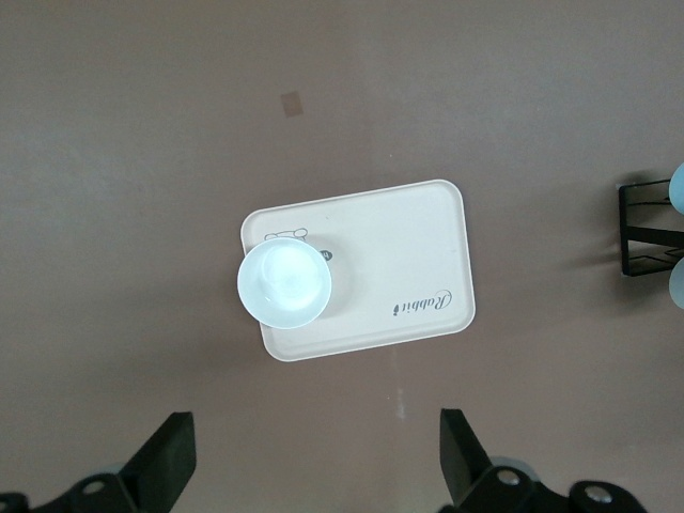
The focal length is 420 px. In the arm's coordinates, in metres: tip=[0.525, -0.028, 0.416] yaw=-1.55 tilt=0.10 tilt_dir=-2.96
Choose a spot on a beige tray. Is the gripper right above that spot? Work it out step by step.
Beige tray: pixel (412, 257)
Where the gripper would land: (332, 249)
Gap right in the picture ≈ 0.111 m
Gap up in the picture ≈ -0.014 m
Picture right, in the arm's axes = (cos(yaw), sin(yaw)) = (cos(-1.55), sin(-1.55)) = (0.021, -1.000)
Picture up, in the arm's axes = (-sin(yaw), cos(yaw)) = (1.000, 0.021)
Move = gap right * picture right + gap up * picture up = 0.111 * (0.021, -1.000) + (-0.014) * (1.000, 0.021) = (-0.012, -0.111) m
Target = tip + move = (0.525, -0.028) + (-0.012, -0.111) = (0.513, -0.139) m
Distance to move = sqrt((-0.012)^2 + (-0.111)^2) = 0.112 m
Lined up (within 0.02 m)? 0.112 >= 0.02, so no
